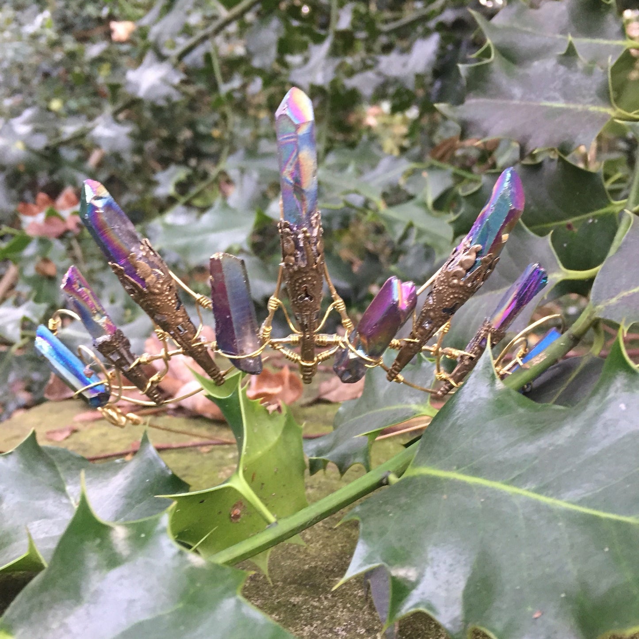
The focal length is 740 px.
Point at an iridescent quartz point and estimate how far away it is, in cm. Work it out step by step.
Pixel: (301, 220)
Edges: (293, 87), (308, 380)
Apparent size = √((308 - 293)² + (380 - 87)²) = 293 px
Real size ≈ 7.0 cm
Distance from the camera = focal length × real size / apparent size = 740 × 7.0 / 293 = 17.7 cm
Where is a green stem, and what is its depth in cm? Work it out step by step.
Pixel: (316, 511)
Edges: (218, 563), (416, 450)
Apparent size = √((416 - 218)² + (563 - 450)²) = 228 px
Real size ≈ 5.6 cm
Distance from the camera = focal length × real size / apparent size = 740 × 5.6 / 228 = 18.2 cm
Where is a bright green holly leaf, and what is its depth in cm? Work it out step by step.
Pixel: (251, 478)
Edges: (208, 556), (283, 406)
Apparent size = √((283 - 208)² + (556 - 406)²) = 168 px
Real size ≈ 4.6 cm
Distance from the camera = focal length × real size / apparent size = 740 × 4.6 / 168 = 20.3 cm
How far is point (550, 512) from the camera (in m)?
0.161
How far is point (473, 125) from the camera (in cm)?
26.6
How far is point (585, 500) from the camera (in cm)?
15.8
